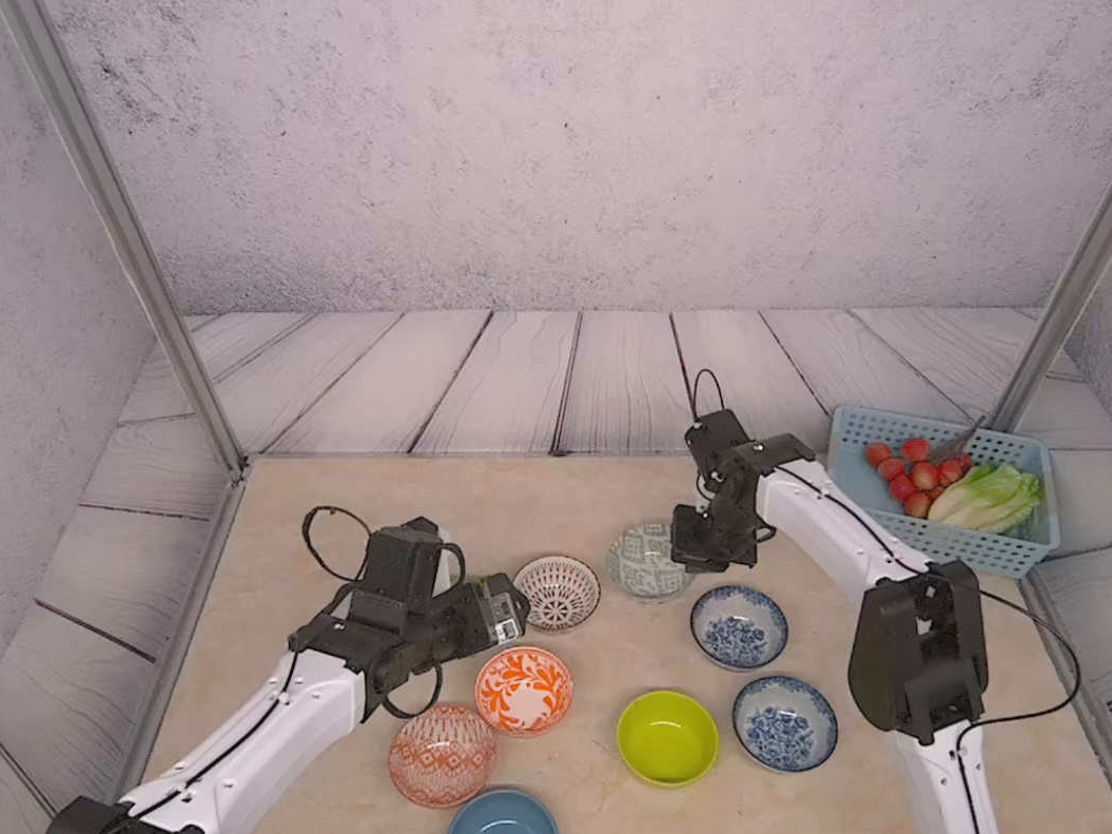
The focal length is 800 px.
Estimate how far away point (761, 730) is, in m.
0.93
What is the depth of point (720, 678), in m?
0.98
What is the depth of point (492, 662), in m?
0.94
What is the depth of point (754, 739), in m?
0.92
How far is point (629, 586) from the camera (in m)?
1.04
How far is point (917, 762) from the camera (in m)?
0.63
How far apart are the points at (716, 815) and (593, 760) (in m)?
0.15
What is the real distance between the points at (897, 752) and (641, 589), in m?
0.44
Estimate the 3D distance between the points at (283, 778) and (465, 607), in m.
0.28
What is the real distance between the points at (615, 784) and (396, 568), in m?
0.41
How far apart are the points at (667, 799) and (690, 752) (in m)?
0.06
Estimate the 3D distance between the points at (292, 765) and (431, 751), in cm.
39.9
